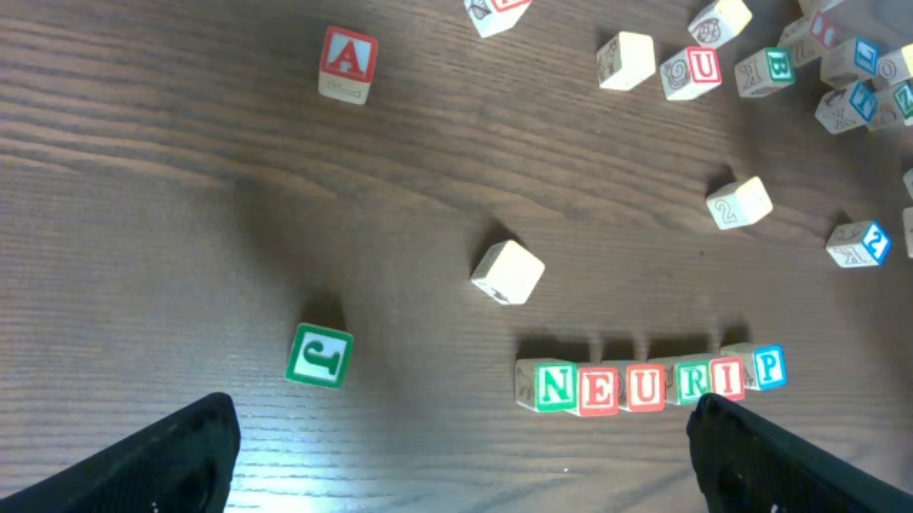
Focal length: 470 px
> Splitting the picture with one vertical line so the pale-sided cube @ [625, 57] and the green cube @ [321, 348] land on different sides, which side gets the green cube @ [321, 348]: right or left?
Left.
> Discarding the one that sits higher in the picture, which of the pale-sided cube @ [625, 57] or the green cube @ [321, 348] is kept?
The green cube.
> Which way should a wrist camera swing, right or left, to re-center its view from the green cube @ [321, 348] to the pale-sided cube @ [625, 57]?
Right.
